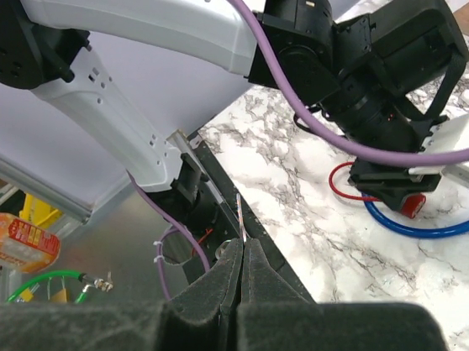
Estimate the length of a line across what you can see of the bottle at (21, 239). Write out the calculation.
Real size ~ 10.4 cm
Edge pixels: (13, 268), (27, 221)
Size in the image = sqrt((27 - 13)**2 + (268 - 221)**2) = 49 px
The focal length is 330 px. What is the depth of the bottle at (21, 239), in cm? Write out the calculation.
Depth = focal length * real size / size in the image = 330 * 10.4 / 49 = 70.0 cm
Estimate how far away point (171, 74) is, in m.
0.697
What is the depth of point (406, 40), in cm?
25.1
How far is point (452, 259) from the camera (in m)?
0.390
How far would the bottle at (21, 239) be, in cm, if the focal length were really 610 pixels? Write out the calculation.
Depth = focal length * real size / size in the image = 610 * 10.4 / 49 = 129.5 cm
